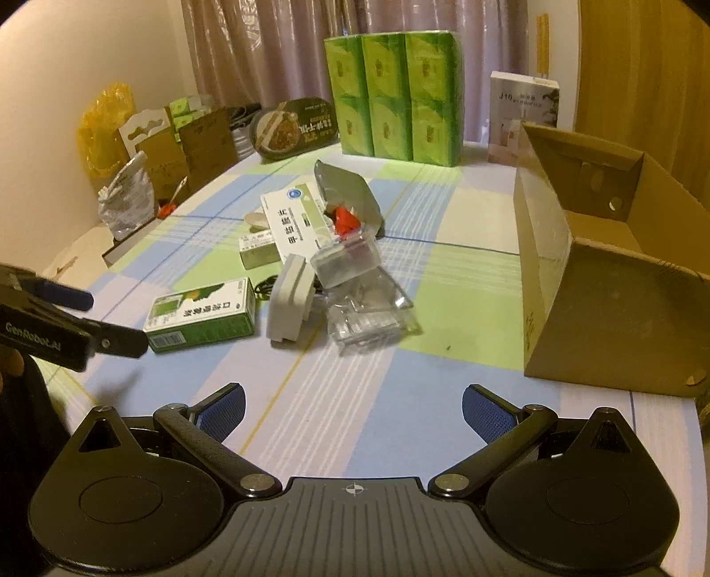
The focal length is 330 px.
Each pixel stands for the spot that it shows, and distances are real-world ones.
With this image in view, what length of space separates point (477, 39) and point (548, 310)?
1460mm

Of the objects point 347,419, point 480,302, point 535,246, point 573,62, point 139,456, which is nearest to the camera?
point 139,456

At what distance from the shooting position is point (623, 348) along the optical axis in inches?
7.32

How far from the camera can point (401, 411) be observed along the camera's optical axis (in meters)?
0.238

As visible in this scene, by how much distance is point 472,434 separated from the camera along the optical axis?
216mm

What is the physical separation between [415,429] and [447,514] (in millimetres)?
185

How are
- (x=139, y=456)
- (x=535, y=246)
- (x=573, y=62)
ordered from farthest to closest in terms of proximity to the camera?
1. (x=573, y=62)
2. (x=535, y=246)
3. (x=139, y=456)

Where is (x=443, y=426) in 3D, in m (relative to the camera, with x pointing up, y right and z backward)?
(-0.086, 0.066, -0.224)

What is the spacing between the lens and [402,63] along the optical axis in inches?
18.18

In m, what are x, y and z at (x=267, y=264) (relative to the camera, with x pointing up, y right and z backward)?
(0.053, -0.105, -0.397)

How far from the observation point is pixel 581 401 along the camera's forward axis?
0.216m

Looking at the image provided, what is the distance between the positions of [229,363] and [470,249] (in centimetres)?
29.4

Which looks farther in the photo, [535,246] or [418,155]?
[418,155]

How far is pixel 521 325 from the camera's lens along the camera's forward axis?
0.285 metres

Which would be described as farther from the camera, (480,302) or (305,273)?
(480,302)

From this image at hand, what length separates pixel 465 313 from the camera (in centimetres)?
30.5

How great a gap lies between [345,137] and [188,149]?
2.676ft

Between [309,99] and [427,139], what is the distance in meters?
0.300

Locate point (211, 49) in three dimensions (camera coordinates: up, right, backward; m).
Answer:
(1.512, -0.831, -1.375)

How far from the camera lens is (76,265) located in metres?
1.063

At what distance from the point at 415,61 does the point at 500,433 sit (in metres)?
0.584

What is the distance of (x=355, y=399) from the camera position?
0.815 feet

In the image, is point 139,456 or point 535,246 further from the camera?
point 535,246
